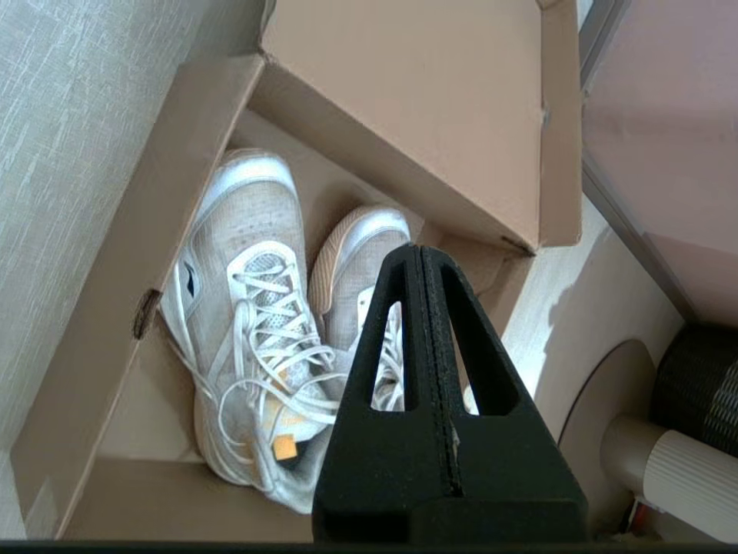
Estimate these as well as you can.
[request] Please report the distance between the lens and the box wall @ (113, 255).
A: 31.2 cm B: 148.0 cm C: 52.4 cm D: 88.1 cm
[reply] A
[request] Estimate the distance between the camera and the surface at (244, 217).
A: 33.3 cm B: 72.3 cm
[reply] A
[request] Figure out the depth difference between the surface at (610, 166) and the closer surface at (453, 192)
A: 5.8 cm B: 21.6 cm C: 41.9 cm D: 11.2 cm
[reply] B
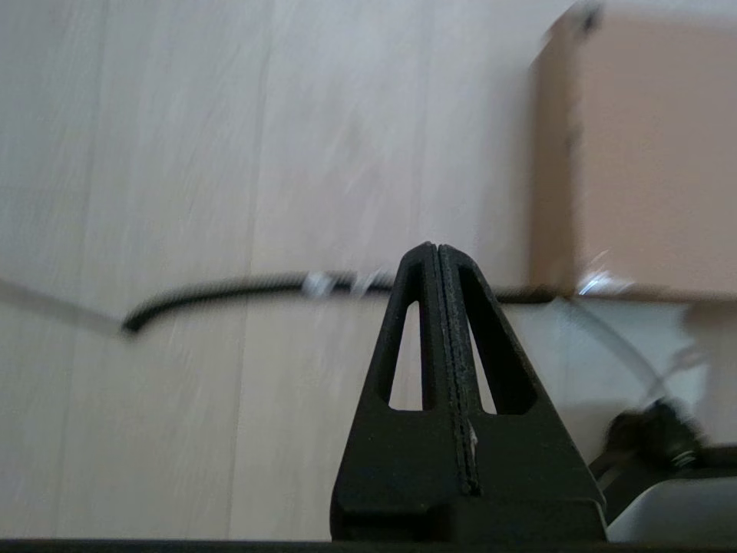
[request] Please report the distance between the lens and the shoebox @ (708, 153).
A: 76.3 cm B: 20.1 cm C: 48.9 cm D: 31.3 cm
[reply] C
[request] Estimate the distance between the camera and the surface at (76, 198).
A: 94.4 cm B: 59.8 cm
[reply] B
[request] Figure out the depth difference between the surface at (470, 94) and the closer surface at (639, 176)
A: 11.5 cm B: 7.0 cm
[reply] A
